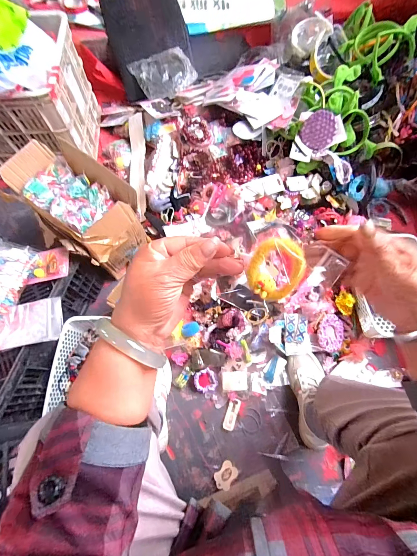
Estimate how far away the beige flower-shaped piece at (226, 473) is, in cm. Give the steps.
Edges: (235, 466), (217, 488)
True span ≈ 6.9 cm
Span in the image = √((235 - 217)² + (488 - 466)²) = 28 px
Focal length ≈ 280 px
Distance = focal length × true span / span in the image = 280 × 6.9 / 28 = 69.0 cm
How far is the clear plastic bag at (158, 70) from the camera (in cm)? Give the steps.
Edges: (140, 87), (189, 59)
True span ≈ 20.2 cm
Span in the image = √((189 - 140)² + (87 - 59)²) = 56 px
Distance = focal length × true span / span in the image = 280 × 20.2 / 56 = 101.0 cm
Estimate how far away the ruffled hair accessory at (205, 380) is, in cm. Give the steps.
Edges: (206, 367), (206, 392)
True span ≈ 6.6 cm
Span in the image = 392 - 367 = 25 px
Distance = focal length × true span / span in the image = 280 × 6.6 / 25 = 73.9 cm
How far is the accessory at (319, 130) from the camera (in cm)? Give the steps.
Edges: (318, 109), (318, 152)
True span ≈ 12.3 cm
Span in the image = 152 - 109 = 43 px
Distance = focal length × true span / span in the image = 280 × 12.3 / 43 = 80.1 cm
